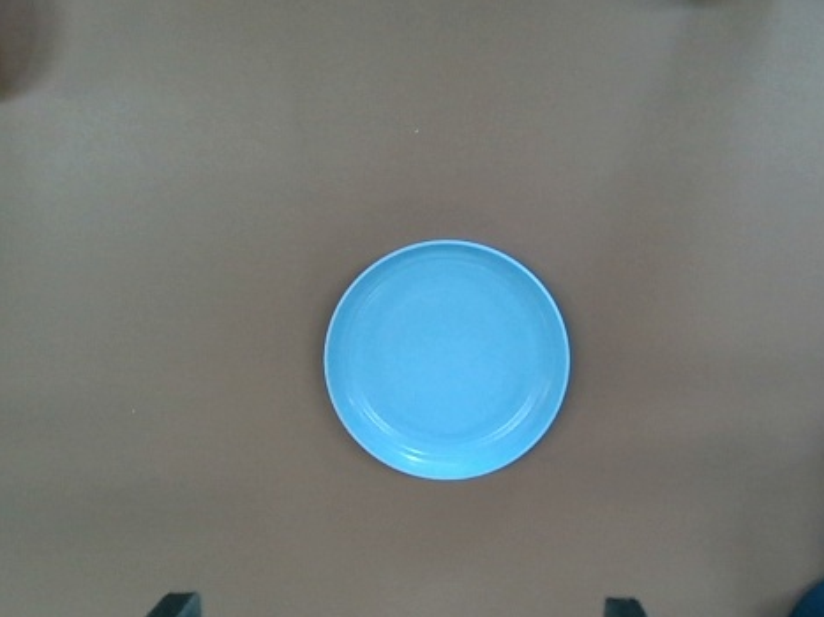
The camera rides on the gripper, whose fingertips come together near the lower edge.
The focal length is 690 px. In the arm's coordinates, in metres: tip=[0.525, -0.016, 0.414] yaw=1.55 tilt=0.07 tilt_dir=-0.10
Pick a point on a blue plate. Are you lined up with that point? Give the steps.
Blue plate: pixel (447, 358)
Where the gripper would land: (439, 343)
Error right in the image ≈ 0.007 m
Error up in the image ≈ -0.013 m
Image right, in the arm's axes = (cos(yaw), sin(yaw)) = (cos(1.55), sin(1.55)) = (0.021, 1.000)
Image up, in the arm's axes = (-sin(yaw), cos(yaw)) = (-1.000, 0.021)
Move = error right · image right + error up · image up = 0.007 · (0.021, 1.000) + (-0.013) · (-1.000, 0.021) = (0.013, 0.007) m
Goal = tip + move = (0.525, -0.016) + (0.013, 0.007) = (0.538, -0.009) m
Length of the move = √(0.013² + 0.007²) = 0.015 m
Lined up (within 0.02 m)? 0.015 < 0.02, so yes
